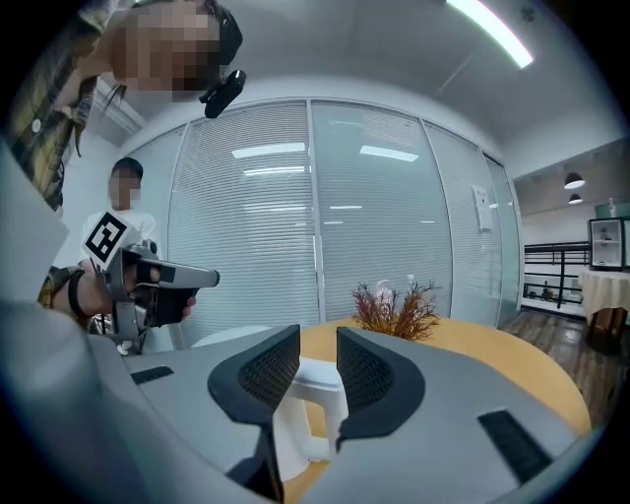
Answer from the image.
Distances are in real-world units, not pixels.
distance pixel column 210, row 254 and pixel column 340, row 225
It's about 33.0 in.
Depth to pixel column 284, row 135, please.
Its depth is about 34.4 in.
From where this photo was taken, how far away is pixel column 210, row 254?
The camera is 32.5 in from pixel column 210, row 254.
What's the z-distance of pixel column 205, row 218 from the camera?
I'd estimate 32.4 in.
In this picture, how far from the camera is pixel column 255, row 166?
Around 33.7 in.
